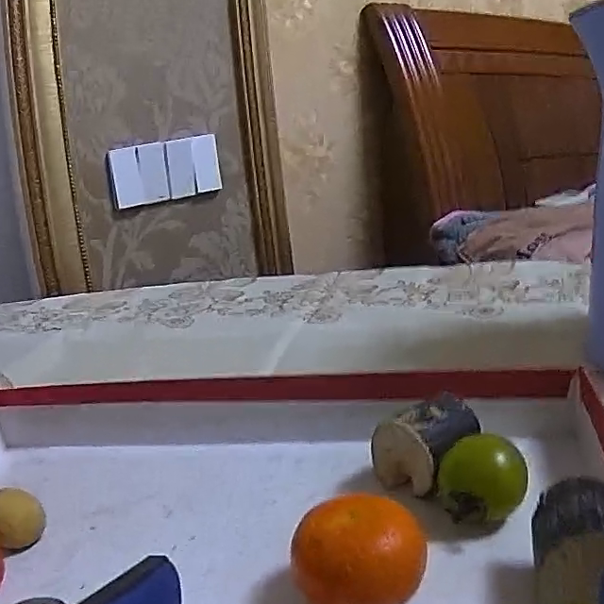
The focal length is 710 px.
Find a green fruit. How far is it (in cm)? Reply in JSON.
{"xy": [481, 478], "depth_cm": 25.3}
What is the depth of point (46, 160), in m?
0.852
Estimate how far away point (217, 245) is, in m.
1.072
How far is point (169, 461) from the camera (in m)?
0.330
